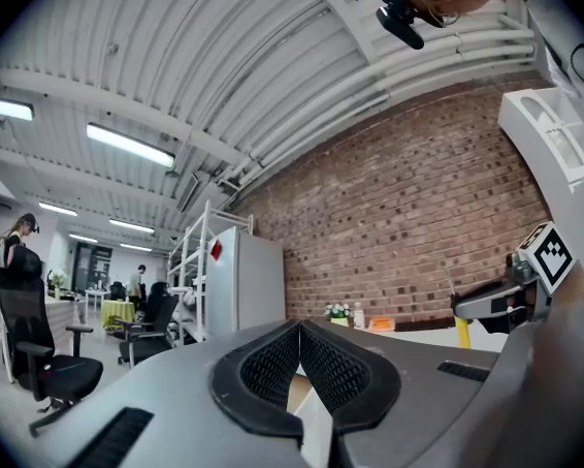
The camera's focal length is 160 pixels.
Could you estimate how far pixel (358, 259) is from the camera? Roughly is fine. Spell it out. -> one hundred seven centimetres
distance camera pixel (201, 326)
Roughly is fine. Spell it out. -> one hundred eighteen centimetres
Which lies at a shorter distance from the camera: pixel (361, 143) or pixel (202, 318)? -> pixel (361, 143)
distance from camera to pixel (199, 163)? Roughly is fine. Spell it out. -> two hundred seventeen centimetres
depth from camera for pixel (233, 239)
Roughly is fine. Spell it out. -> one hundred eleven centimetres
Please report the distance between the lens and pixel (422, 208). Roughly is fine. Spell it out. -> eighty-five centimetres
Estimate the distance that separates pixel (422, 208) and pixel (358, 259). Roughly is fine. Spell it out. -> fifty-seven centimetres
